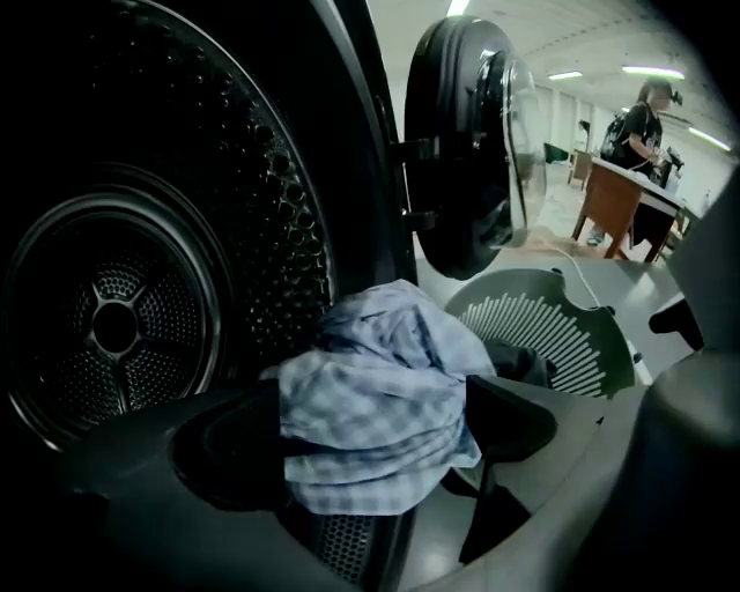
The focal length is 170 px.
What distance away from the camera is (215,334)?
13.15 inches

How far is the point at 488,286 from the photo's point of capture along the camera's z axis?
0.28 meters

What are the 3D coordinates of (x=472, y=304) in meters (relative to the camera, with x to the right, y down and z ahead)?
(0.183, 0.018, 0.304)

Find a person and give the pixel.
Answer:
[636,127]

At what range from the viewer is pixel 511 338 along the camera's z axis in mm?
375

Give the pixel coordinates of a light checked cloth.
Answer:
(376,411)

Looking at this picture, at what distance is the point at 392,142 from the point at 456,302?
0.763ft

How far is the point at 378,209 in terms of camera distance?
0.14 metres

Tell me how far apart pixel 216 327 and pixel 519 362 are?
2.297 feet

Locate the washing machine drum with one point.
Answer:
(116,325)

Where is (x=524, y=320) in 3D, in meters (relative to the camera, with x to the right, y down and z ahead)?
(0.337, 0.059, 0.322)

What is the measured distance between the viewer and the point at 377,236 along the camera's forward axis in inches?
6.14

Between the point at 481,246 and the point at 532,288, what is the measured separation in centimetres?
17.8

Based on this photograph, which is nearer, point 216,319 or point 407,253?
point 407,253

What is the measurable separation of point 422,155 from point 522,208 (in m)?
0.14

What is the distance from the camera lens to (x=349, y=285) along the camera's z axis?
21.0 cm

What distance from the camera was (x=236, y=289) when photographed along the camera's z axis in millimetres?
387

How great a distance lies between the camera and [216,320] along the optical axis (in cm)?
33.9
